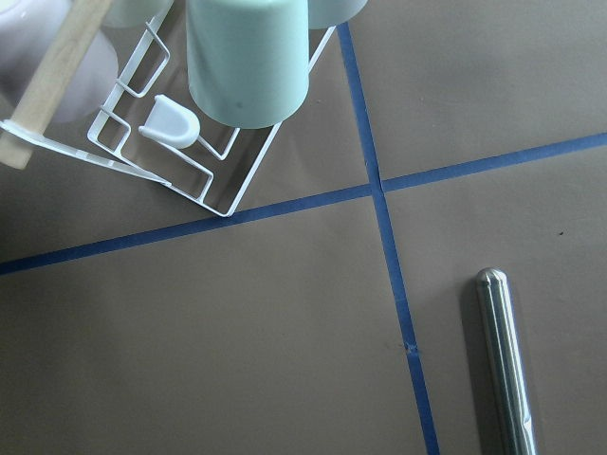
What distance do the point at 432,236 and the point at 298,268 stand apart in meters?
0.111

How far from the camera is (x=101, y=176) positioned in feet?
1.190

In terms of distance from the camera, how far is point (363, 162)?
1.167ft

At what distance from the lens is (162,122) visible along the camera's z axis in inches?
7.97

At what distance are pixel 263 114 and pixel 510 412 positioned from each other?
0.286 m

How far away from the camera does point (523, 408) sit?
334mm

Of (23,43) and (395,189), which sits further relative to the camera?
(395,189)

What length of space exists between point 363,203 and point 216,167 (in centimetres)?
12.3

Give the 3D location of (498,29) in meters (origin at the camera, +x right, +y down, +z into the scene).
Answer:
(0.155, -0.160, 0.351)

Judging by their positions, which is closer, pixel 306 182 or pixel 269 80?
pixel 269 80

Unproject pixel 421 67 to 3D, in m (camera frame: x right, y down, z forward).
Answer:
(0.094, -0.130, 0.354)

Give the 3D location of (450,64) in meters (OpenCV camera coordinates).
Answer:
(0.118, -0.132, 0.353)

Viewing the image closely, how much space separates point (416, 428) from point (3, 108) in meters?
0.429

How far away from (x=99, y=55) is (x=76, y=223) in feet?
0.508

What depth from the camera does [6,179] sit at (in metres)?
0.365

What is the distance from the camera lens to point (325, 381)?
0.358 metres

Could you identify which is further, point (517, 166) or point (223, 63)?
point (517, 166)

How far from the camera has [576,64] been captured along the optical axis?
349 millimetres

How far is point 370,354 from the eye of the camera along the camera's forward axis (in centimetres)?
35.6

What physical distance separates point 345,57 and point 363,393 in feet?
0.893

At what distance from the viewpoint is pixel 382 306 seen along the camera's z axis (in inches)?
14.01
